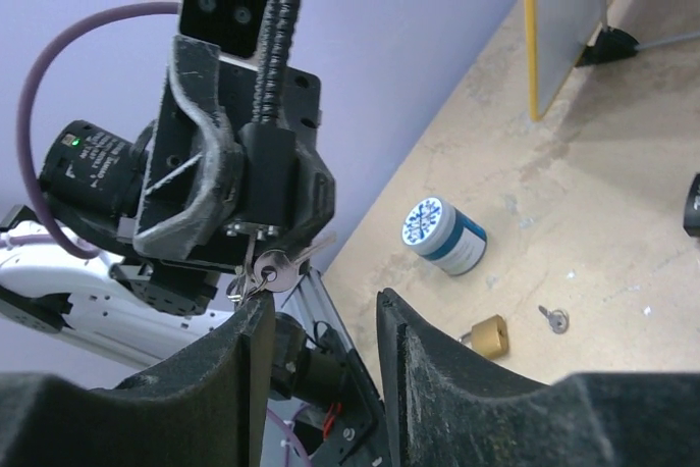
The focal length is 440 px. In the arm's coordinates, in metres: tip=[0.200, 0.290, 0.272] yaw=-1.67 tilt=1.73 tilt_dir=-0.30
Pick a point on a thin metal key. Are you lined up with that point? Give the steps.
Thin metal key: pixel (275, 267)
Going straight down, the gripper lands at: (325, 297)
Gap right in the picture ≈ -0.019 m
Gap up in the picture ≈ 0.026 m
Picture right, in the arm's axes = (cos(yaw), sin(yaw)) = (cos(-1.67), sin(-1.67)) = (-0.099, -0.995)
Picture up, in the arm's axes = (-sin(yaw), cos(yaw)) = (0.995, -0.099)
Move = gap right × picture right + gap up × picture up = -0.019 × (-0.099, -0.995) + 0.026 × (0.995, -0.099) = (0.028, 0.016) m
Goal = tip + move = (0.200, 0.290) + (0.028, 0.016) = (0.228, 0.306) m
Length of the move = √(0.028² + 0.016²) = 0.032 m
Lined up (within 0.02 m)? 0.032 ≥ 0.02, so no
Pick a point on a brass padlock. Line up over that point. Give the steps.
Brass padlock: pixel (488, 333)
Going straight down, the gripper lands at: (325, 297)
Gap right in the picture ≈ -0.069 m (measured parallel to the ground, though from here the point appears right of the landing spot)
Gap up in the picture ≈ 0.170 m (measured parallel to the ground, though from here the point appears below the landing spot)
Picture right, in the arm's axes = (cos(yaw), sin(yaw)) = (cos(-1.67), sin(-1.67)) = (-0.099, -0.995)
Picture up, in the arm's axes = (-sin(yaw), cos(yaw)) = (0.995, -0.099)
Move = gap right × picture right + gap up × picture up = -0.069 × (-0.099, -0.995) + 0.170 × (0.995, -0.099) = (0.176, 0.052) m
Goal = tip + move = (0.200, 0.290) + (0.176, 0.052) = (0.376, 0.342) m
Length of the move = √(0.176² + 0.052²) = 0.184 m
Lined up already (within 0.02 m)? 0.184 ≥ 0.02, so no
